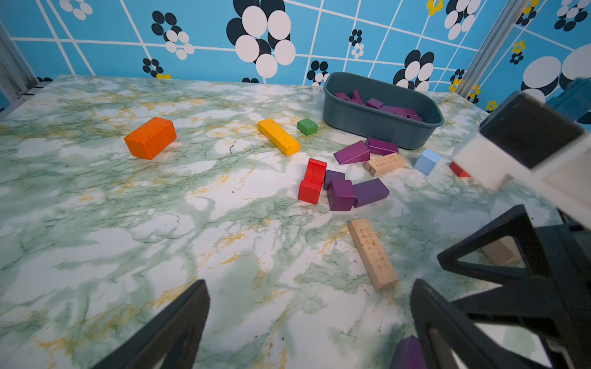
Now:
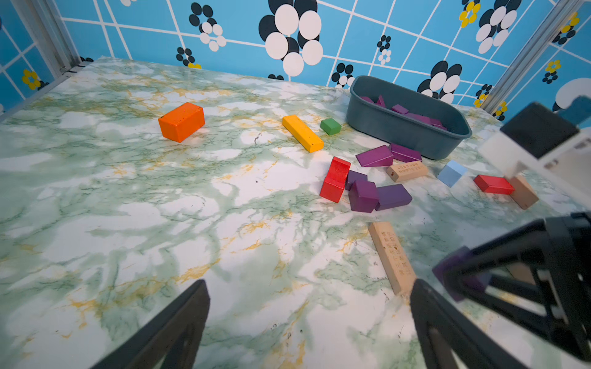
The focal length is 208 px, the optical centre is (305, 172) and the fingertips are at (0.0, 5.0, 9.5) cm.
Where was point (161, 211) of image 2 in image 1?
[133, 235]
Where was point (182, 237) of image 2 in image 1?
[157, 259]
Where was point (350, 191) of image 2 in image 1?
[328, 191]
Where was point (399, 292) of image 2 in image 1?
[379, 287]
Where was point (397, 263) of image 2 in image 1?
[375, 258]
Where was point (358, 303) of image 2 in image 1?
[339, 303]
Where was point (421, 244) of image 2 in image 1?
[400, 235]
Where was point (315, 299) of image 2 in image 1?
[296, 304]
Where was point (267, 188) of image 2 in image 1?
[244, 197]
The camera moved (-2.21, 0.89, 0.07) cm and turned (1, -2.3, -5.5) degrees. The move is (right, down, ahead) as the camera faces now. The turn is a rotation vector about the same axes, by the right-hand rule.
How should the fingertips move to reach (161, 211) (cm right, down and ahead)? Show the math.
In image 1: (133, 235)
Lens distortion: small
Without the rotation = (133, 235) rotated by (-1, 2.3, 5.5) degrees = (141, 221)
Shift in x = 141 − 161 = -20 px
Pixels from centre = 141 − 305 = -164 px
Depth = (focal length × move right − pixels from centre × move ahead) / shift = (208 × (-2.21) − (-164) × 0.07) / (-20) = (-459.68 − (-11.48)) / (-20) = -448.2 / (-20) = 22.4 cm
Right of the camera ≈ -15.6 cm
Down from the camera ≈ 4.0 cm
From the fingertips = (right, down, depth) − fingertips = (-15.6, 4.0, 22.4) − (0.0, 5.0, 9.5) = (-15.6, -1.0, 12.9) cm
Between the fingers? no
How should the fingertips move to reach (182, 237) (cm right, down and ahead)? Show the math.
In image 1: (157, 259)
Lens distortion: small
Without the rotation = (157, 259) rotated by (-1, 2.3, 5.5) degrees = (161, 247)
Shift in x = 161 − 182 = -21 px
Pixels from centre = 161 − 305 = -144 px
Depth = (focal length × move right − pixels from centre × move ahead) / shift = (208 × (-2.21) − (-144) × 0.07) / (-21) = (-459.68 − (-10.08)) / (-21) = -449.6 / (-21) = 21.4 cm
Right of the camera ≈ -12.7 cm
Down from the camera ≈ 6.3 cm
From the fingertips = (right, down, depth) − fingertips = (-12.7, 6.3, 21.4) − (0.0, 5.0, 9.5) = (-12.7, 1.3, 11.9) cm
Between the fingers? no
